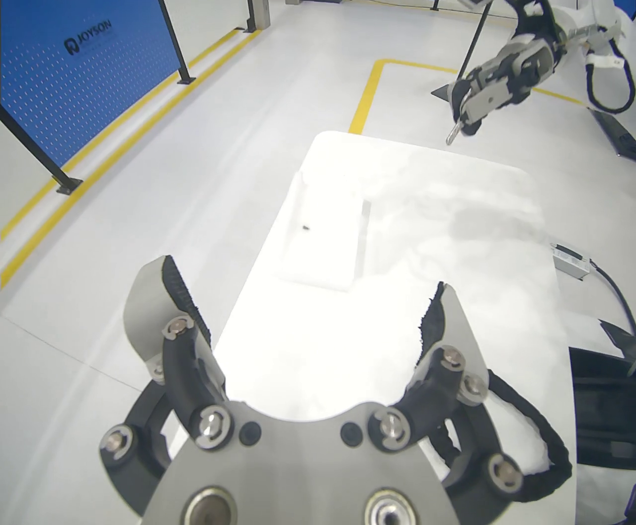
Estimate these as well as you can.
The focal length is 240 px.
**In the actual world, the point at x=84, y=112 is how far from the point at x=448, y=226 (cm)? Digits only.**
226

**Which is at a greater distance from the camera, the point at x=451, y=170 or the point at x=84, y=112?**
point at x=84, y=112

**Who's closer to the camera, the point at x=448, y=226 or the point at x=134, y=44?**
point at x=448, y=226

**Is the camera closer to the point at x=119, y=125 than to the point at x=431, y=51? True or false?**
True.

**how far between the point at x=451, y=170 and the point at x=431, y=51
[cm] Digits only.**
303

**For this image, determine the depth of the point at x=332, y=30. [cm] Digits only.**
283

